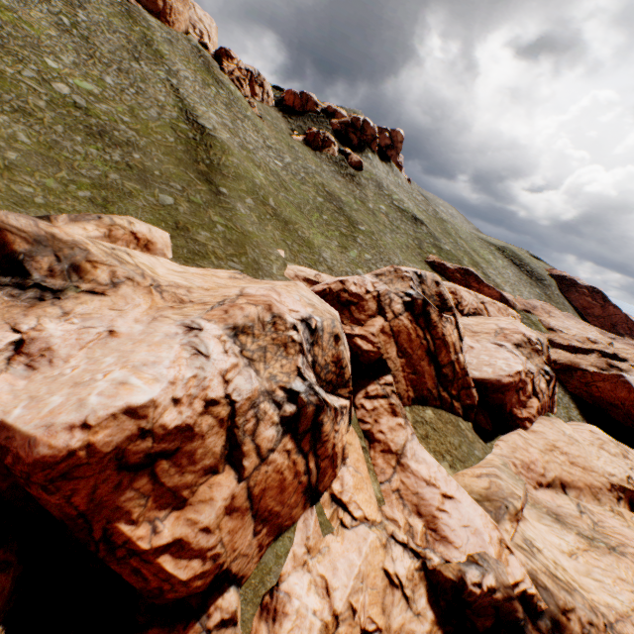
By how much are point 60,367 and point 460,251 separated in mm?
65130

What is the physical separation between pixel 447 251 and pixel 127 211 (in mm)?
52012

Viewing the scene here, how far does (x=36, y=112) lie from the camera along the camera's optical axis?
922 inches

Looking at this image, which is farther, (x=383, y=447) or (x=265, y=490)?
(x=383, y=447)

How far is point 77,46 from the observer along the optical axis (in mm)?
31047

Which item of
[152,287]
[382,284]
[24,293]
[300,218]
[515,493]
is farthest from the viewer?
[300,218]

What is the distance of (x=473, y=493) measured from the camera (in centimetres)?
1959

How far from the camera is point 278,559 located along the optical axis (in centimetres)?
1323

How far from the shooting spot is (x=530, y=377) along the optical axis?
98.0 ft

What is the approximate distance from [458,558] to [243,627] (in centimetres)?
1036

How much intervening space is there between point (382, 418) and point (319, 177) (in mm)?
41595

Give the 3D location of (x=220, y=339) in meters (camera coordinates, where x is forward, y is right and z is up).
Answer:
(12.92, -3.94, -0.91)

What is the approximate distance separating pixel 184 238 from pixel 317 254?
13.8 m

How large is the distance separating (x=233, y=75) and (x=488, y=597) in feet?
222

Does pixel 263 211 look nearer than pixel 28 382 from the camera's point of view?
No

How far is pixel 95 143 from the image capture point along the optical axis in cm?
2514

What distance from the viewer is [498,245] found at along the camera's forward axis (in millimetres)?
79875

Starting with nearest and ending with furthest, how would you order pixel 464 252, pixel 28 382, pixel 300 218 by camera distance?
pixel 28 382
pixel 300 218
pixel 464 252

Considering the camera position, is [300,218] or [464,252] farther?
[464,252]

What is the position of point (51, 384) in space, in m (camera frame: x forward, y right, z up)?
(10.23, -8.59, -2.19)

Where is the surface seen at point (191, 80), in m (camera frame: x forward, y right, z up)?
(41.53, -16.42, 30.95)

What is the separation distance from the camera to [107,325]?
1280cm

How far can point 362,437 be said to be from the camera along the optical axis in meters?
20.1
